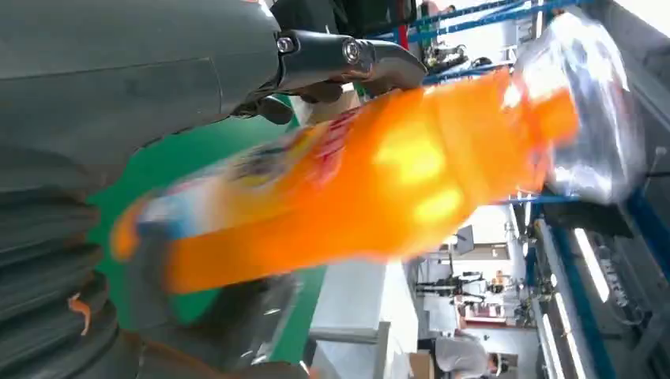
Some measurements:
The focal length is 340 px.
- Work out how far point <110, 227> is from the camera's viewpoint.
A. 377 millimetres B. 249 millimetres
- A
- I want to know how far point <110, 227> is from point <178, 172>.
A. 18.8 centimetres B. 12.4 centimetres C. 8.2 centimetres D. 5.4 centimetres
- B
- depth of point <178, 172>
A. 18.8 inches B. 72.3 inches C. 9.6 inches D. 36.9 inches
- A
